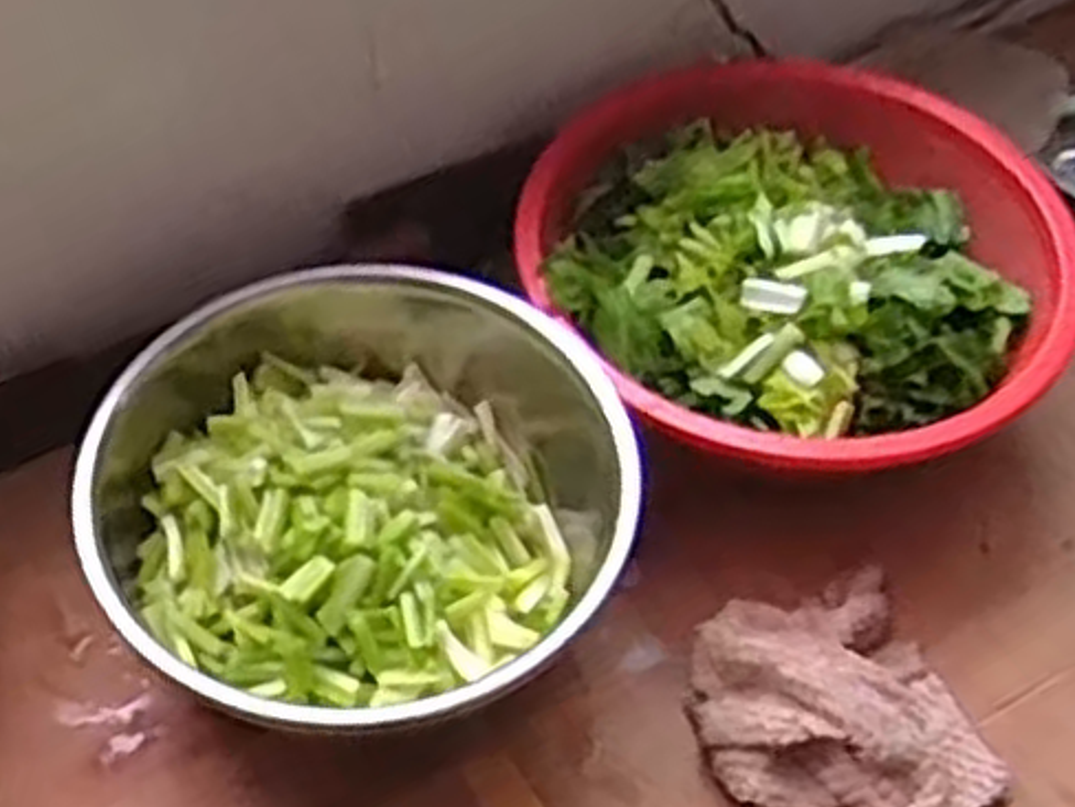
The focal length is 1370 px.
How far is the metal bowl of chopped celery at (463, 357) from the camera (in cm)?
66.9
